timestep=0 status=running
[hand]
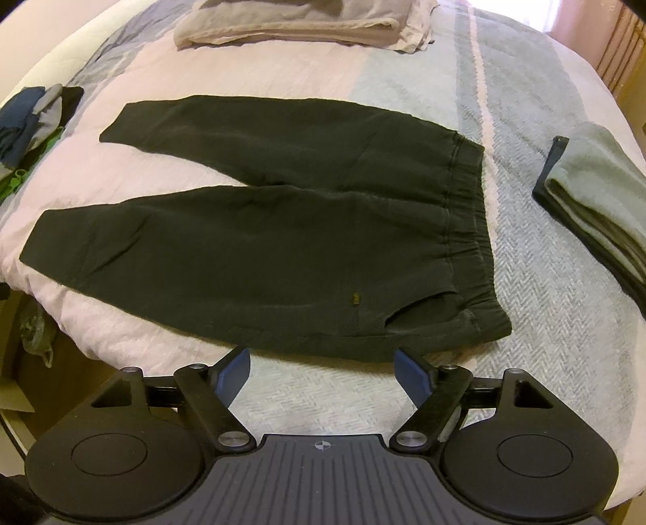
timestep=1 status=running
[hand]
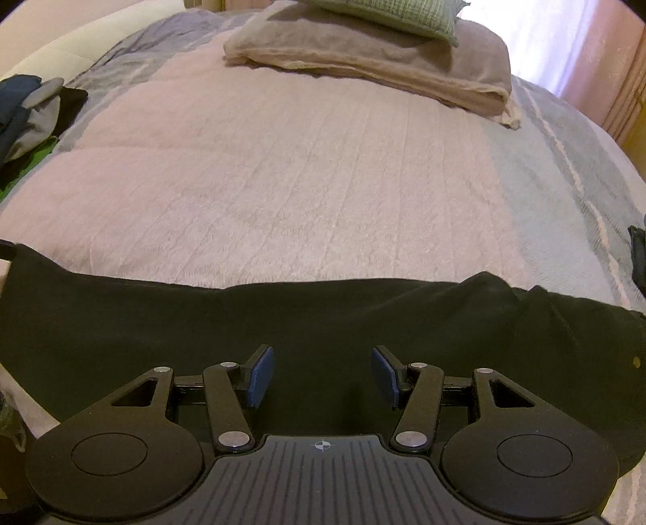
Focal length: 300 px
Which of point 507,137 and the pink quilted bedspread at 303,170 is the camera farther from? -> point 507,137
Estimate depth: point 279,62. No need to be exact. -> roughly 61 cm
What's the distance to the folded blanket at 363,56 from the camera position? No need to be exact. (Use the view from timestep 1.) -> roughly 59 cm
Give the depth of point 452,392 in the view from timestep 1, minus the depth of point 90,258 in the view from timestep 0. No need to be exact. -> -30 cm
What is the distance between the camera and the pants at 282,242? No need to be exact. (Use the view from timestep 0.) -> roughly 37 cm
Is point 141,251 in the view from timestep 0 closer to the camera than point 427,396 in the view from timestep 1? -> nope
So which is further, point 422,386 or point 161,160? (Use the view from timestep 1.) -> point 161,160
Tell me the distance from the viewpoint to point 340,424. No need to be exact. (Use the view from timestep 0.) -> roughly 29 cm
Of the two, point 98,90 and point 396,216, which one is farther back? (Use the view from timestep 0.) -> point 98,90
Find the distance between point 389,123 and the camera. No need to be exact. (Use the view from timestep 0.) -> roughly 44 cm
